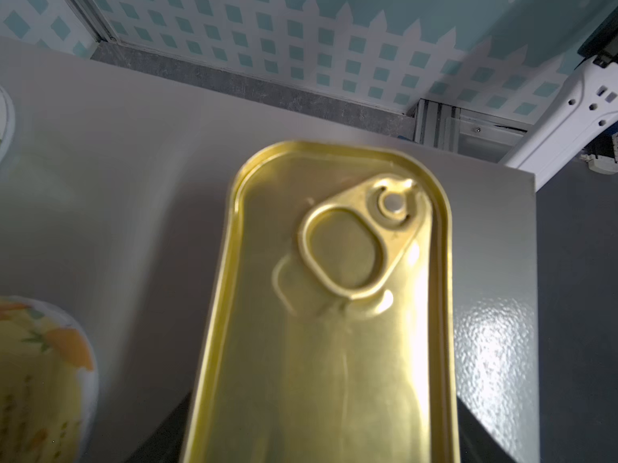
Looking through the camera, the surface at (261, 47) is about 55.3 cm away.
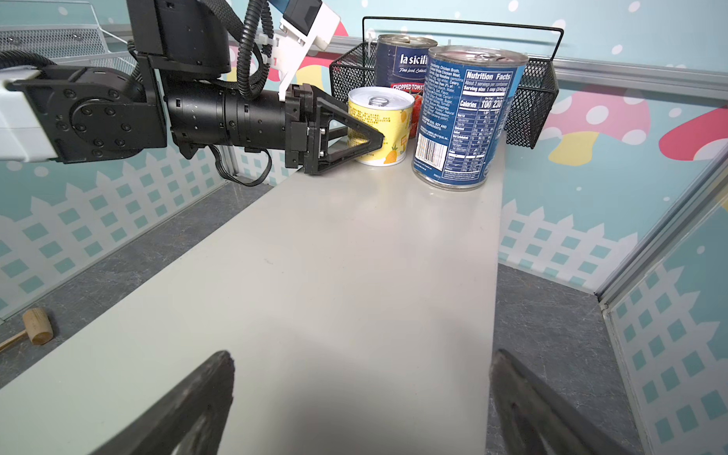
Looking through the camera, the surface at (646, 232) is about 55.5 cm away.
